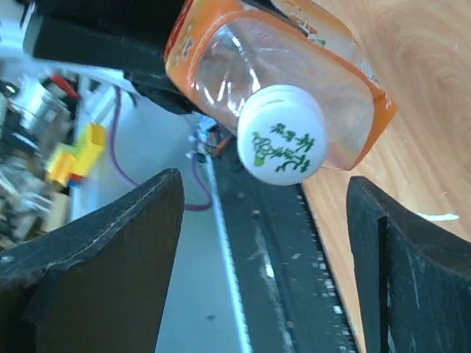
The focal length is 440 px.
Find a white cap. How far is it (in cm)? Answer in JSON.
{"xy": [280, 126], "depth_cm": 14.0}
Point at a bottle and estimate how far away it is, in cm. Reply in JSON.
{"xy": [308, 111], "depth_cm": 14.0}
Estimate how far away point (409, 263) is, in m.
0.075
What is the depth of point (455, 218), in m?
0.329
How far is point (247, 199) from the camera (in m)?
0.512
